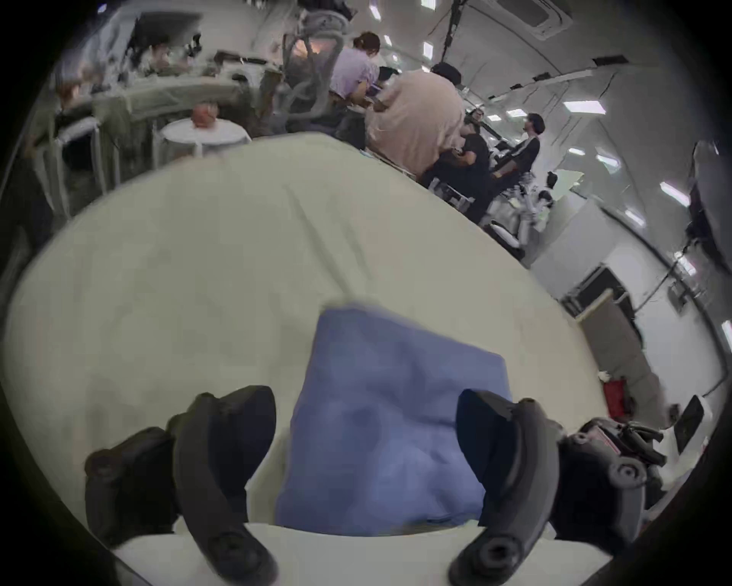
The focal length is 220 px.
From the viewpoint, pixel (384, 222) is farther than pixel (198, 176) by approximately 6.0in.
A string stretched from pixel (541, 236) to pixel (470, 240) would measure 133.0in.
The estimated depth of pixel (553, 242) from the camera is 94.9in.
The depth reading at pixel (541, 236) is 108.1in.
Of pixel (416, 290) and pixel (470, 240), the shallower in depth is pixel (416, 290).
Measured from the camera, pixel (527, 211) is 93.5in away.
